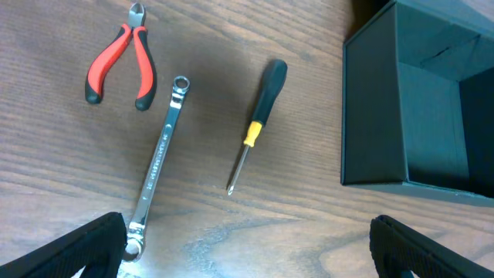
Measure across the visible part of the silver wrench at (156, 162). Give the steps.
Real size ≈ 16.7 cm
Opposite edges: (129, 261), (181, 75)
Apparent size = √((181 - 129)² + (261 - 75)²) = 193 px
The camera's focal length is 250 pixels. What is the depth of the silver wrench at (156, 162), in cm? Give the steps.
Depth = focal length · real size / apparent size = 250 · 16.7 / 193 = 21.6 cm
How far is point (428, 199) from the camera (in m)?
0.303
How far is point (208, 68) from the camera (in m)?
0.259
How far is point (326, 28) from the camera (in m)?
0.317
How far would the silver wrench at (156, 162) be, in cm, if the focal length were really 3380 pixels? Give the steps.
Depth = focal length · real size / apparent size = 3380 · 16.7 / 193 = 292.5 cm
